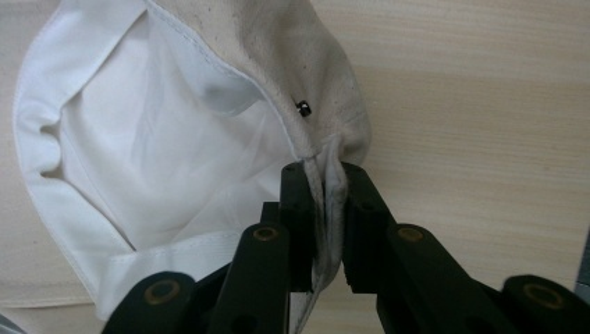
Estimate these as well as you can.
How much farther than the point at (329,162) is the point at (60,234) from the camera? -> About 100mm further away.
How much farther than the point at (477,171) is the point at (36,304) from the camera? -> About 44mm further away.
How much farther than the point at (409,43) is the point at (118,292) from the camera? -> About 29mm further away.
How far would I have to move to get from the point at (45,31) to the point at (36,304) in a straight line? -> 180mm or so.
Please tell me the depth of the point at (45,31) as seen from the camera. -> That's 170mm.
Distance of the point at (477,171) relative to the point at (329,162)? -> roughly 116mm
